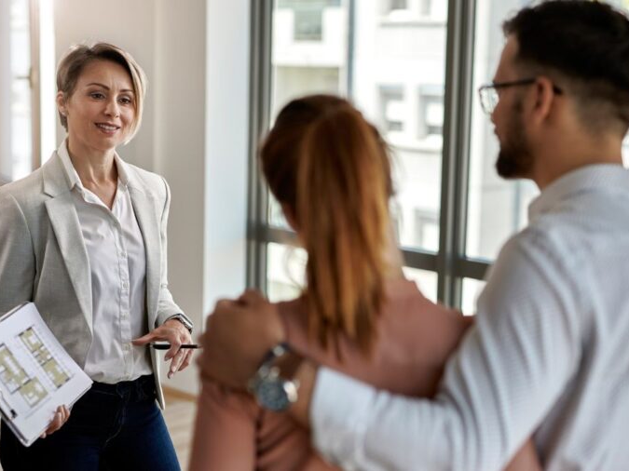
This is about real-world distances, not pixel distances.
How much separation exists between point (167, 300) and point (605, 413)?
1.67m

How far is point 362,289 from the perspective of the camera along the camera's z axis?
1.22 meters

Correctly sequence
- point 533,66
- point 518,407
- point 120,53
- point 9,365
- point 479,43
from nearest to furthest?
point 518,407 < point 533,66 < point 9,365 < point 120,53 < point 479,43

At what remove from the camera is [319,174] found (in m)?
1.22

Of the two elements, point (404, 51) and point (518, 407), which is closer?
point (518, 407)

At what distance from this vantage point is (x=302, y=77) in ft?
17.5

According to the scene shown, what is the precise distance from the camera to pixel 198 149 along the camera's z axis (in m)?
5.30

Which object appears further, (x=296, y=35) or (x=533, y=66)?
(x=296, y=35)

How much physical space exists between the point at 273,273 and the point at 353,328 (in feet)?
14.3

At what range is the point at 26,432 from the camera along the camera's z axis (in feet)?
7.57

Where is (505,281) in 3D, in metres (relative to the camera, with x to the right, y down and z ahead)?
(0.23, 0.06, 1.26)

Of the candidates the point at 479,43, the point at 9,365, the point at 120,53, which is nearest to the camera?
the point at 9,365

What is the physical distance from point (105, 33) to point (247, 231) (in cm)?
128

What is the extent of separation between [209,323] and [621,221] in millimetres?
541

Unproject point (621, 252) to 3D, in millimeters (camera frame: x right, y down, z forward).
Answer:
(378, 21, 1300)

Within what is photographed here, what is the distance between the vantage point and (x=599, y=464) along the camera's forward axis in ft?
4.40

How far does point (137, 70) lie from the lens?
2849mm

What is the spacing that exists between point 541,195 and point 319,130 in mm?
394

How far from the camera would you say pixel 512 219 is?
445cm

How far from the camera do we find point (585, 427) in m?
1.32

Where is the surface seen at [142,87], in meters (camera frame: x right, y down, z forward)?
(-0.47, -0.41, 2.88)

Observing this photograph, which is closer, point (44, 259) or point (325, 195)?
point (325, 195)

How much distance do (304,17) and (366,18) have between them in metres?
0.41
